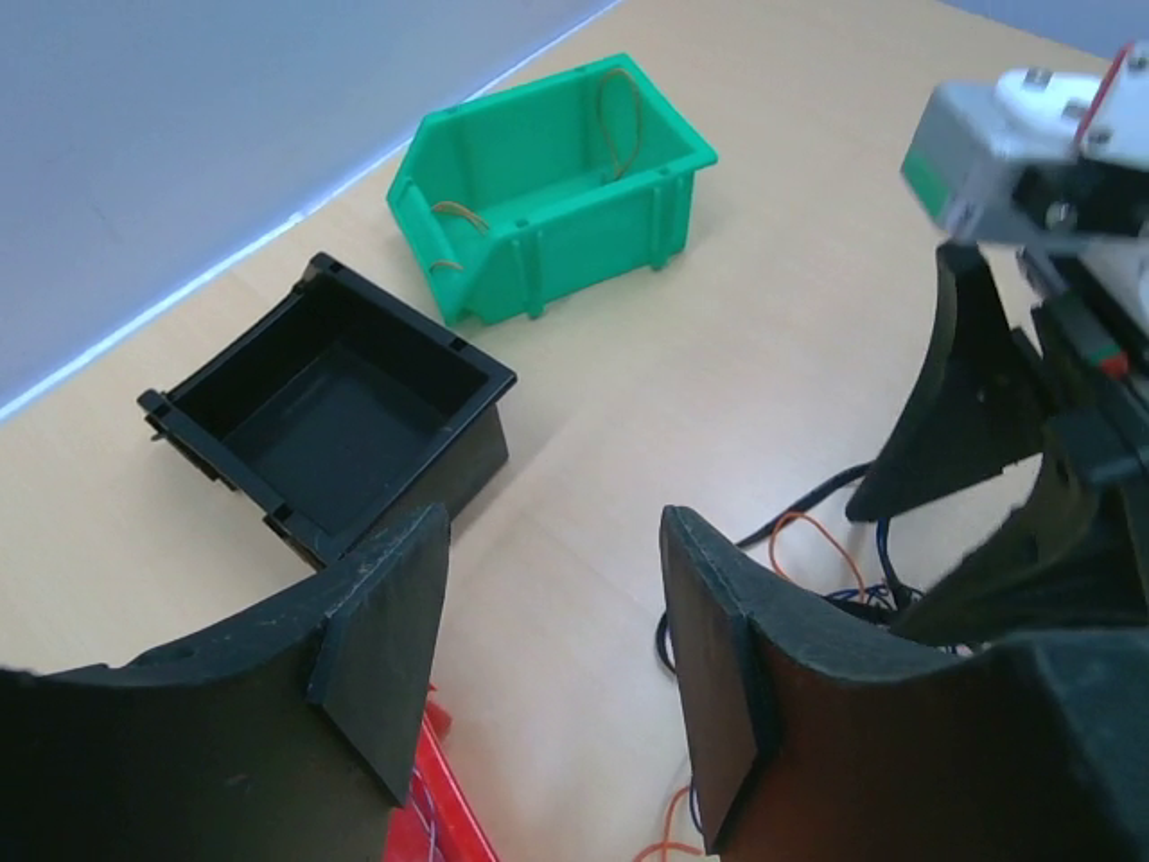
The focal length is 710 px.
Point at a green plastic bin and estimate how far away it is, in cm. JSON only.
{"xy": [541, 189], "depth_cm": 50.5}
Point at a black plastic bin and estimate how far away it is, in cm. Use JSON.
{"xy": [349, 413], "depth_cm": 41.4}
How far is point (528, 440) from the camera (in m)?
0.403
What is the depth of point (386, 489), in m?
0.300
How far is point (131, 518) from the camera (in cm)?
38.7
